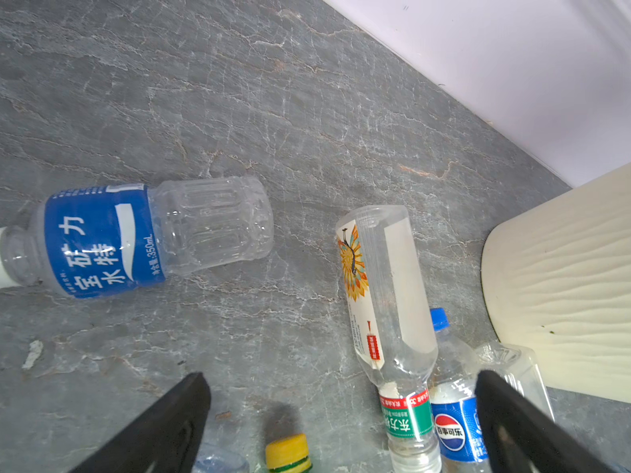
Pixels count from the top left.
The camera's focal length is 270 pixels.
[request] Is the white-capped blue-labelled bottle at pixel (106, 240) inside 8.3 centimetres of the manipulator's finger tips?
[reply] No
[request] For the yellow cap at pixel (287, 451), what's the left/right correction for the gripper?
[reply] 3.2 centimetres left
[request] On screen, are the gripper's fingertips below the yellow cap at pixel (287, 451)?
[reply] No
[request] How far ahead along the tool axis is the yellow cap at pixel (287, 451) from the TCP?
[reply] 4.3 centimetres
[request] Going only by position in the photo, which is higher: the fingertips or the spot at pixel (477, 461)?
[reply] The fingertips
